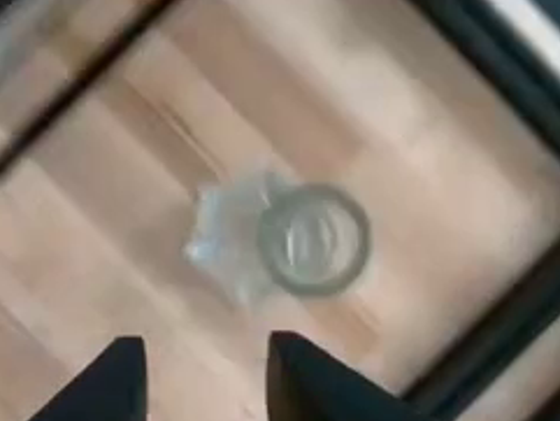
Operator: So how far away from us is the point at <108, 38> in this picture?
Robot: about 14.1 inches
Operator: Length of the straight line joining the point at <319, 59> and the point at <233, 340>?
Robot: about 5.7 inches
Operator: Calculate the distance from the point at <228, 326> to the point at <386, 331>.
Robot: about 3.1 inches
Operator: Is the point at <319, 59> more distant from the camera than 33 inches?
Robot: no
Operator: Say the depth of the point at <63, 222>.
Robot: about 13.9 inches
